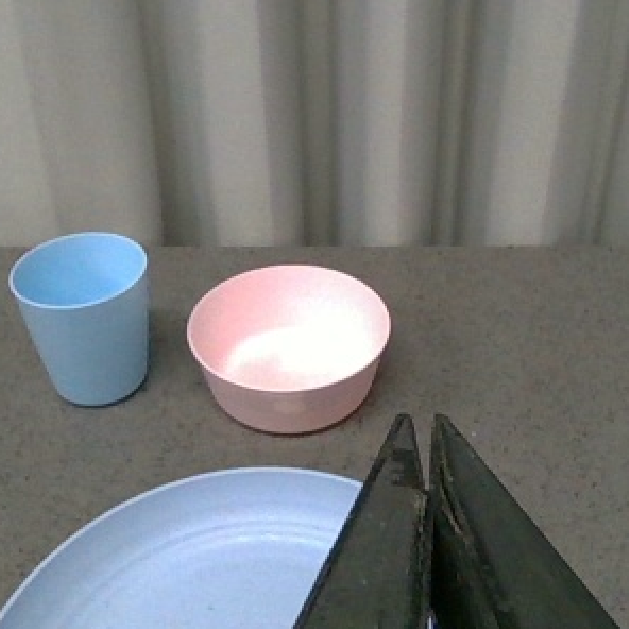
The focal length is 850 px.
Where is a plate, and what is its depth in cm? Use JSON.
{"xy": [151, 619], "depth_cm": 37.3}
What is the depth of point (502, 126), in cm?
63.4
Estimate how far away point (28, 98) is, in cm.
59.2
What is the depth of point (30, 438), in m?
0.487
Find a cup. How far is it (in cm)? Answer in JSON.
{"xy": [105, 358], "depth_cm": 48.3}
